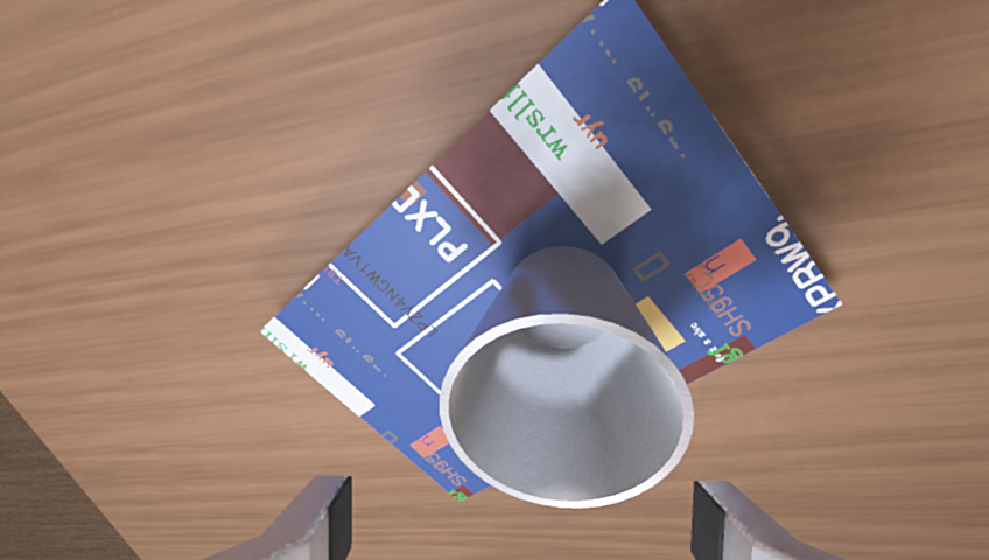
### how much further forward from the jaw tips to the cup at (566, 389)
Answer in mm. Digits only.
85

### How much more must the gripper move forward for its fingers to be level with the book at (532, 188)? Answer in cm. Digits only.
8.2

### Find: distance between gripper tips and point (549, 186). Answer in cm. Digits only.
12.8

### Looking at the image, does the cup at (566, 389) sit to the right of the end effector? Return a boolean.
true

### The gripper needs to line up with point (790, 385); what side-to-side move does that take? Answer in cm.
right: 15.3

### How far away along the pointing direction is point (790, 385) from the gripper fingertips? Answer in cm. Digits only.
12.2

